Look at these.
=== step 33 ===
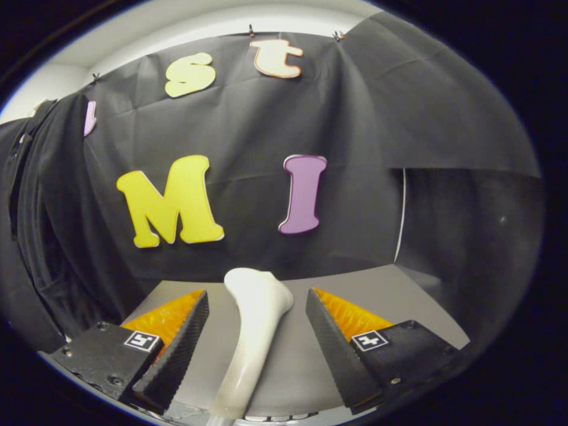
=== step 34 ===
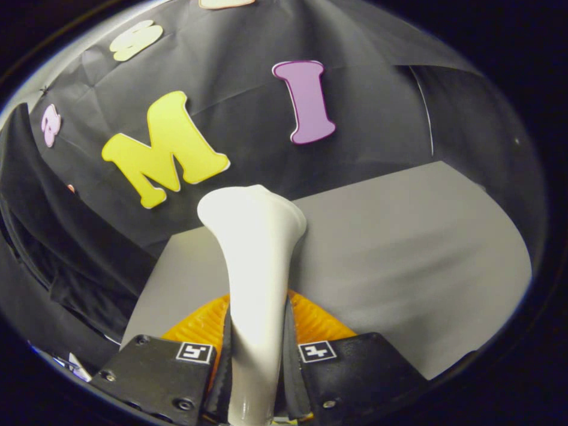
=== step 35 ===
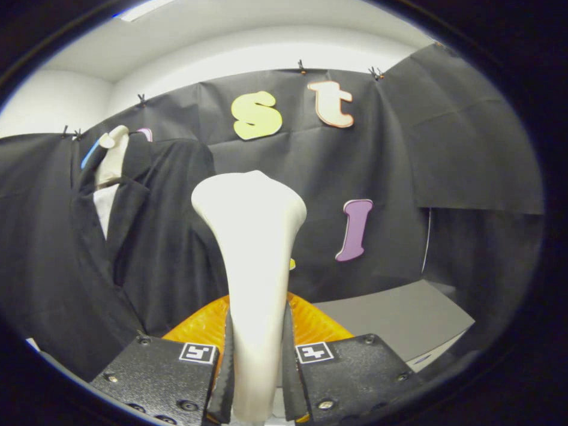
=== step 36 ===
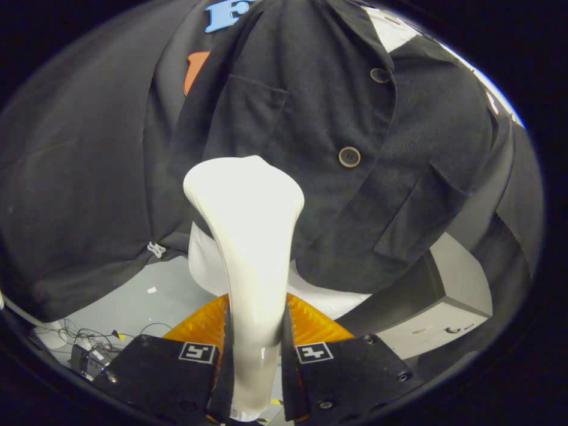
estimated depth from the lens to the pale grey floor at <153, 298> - 84.6 cm
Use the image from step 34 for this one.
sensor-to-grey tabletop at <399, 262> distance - 14.3 cm
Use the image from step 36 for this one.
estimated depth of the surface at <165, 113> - 62.9 cm
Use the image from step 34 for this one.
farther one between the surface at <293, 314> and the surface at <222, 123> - the surface at <222, 123>
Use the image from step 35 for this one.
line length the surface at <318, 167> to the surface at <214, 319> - 71.5 cm
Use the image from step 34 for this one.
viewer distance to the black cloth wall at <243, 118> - 48.7 cm
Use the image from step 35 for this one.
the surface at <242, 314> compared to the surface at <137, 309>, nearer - the surface at <242, 314>
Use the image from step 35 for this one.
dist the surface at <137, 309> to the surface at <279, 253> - 35.4 cm
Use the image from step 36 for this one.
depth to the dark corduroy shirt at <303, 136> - 17.9 cm
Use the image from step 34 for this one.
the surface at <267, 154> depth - 58.0 cm
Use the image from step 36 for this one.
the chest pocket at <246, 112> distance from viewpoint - 17.1 cm
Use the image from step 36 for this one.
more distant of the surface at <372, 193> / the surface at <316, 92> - the surface at <372, 193>
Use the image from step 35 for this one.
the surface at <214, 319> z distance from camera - 9.2 cm
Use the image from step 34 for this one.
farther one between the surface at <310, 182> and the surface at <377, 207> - the surface at <310, 182>
